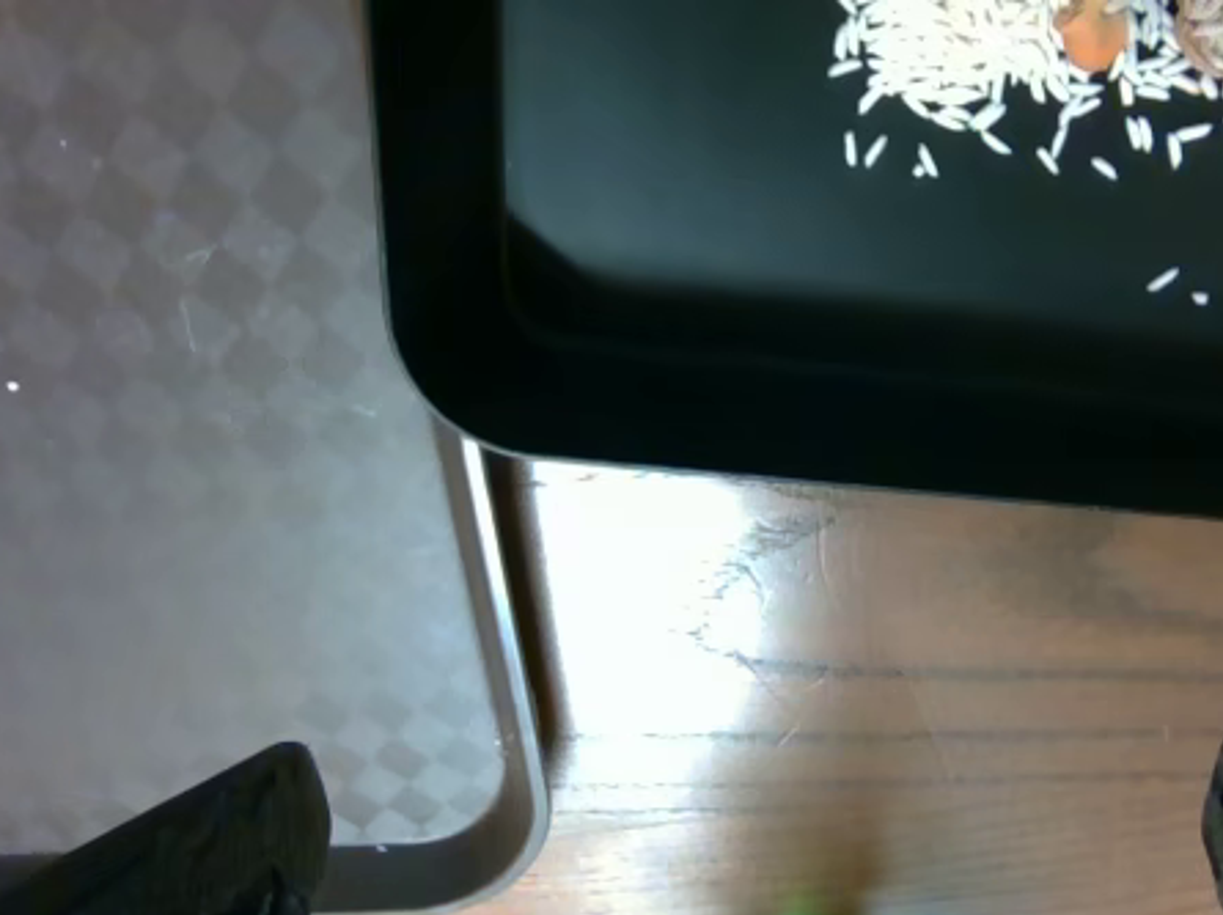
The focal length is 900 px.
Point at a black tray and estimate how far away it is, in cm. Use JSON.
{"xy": [691, 300], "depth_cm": 19.1}
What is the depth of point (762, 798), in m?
0.257
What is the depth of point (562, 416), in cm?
17.7
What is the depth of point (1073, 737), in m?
0.247
